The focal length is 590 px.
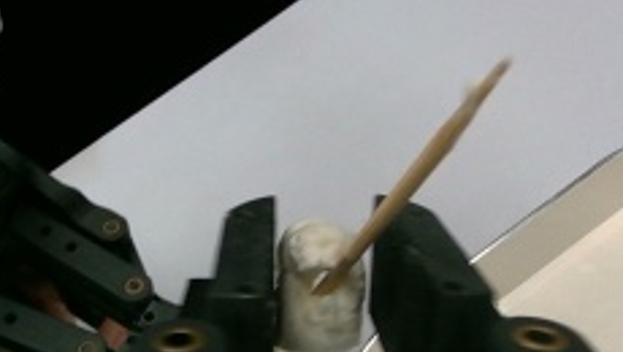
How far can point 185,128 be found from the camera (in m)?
0.43

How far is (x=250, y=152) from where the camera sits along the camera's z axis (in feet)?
1.19

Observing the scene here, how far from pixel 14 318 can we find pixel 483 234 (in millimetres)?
173

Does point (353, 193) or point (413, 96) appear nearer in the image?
point (353, 193)

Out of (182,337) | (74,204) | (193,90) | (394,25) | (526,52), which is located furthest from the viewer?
(193,90)

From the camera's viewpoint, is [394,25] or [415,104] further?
[394,25]

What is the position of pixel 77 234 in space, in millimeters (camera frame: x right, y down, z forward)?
(-64, 16, 157)

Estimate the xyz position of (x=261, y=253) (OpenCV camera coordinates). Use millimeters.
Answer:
(-7, 11, 85)

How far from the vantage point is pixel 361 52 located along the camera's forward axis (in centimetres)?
39.2

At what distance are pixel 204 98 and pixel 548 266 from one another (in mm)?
305

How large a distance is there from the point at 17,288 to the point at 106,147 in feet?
1.06

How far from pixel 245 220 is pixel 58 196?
0.288 feet

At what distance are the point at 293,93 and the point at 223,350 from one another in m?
0.34

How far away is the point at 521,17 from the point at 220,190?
0.20 m

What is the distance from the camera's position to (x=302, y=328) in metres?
0.09

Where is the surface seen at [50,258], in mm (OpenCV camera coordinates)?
(-70, 22, 151)

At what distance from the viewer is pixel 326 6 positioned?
18.61 inches

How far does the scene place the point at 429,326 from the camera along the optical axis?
0.250 feet

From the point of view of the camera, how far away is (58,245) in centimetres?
15.1

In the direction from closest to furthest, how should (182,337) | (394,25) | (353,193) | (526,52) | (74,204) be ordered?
1. (182,337)
2. (74,204)
3. (353,193)
4. (526,52)
5. (394,25)

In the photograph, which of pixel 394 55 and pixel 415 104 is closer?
pixel 415 104

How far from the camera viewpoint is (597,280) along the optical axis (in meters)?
0.20

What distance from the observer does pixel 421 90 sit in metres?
0.33
